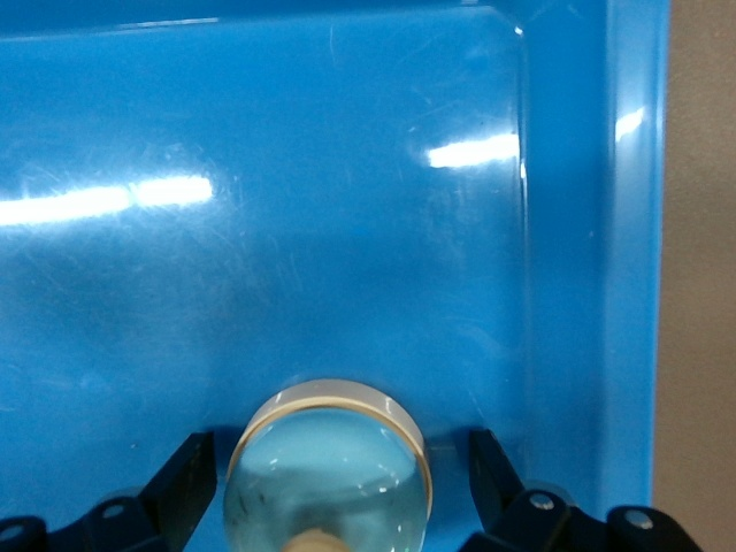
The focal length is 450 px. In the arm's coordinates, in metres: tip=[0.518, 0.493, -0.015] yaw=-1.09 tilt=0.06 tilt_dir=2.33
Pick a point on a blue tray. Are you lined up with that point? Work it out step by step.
Blue tray: pixel (399, 198)
Going straight down, the gripper lands at: (341, 439)
Gap right in the image ~ 0.021 m
Gap up in the image ~ 0.086 m
Image right, in the arm's axes = (cos(yaw), sin(yaw)) = (cos(-1.09), sin(-1.09)) = (0.462, -0.887)
Image up, in the arm's axes = (-sin(yaw), cos(yaw)) = (0.887, 0.462)
Move = gap right * image right + gap up * image up = 0.021 * (0.462, -0.887) + 0.086 * (0.887, 0.462) = (0.086, 0.021) m
Goal = tip + move = (0.518, 0.493) + (0.086, 0.021) = (0.604, 0.514) m
Distance to move = sqrt(0.086**2 + 0.021**2) = 0.089 m
Lined up (within 0.02 m)? 0.089 >= 0.02, so no
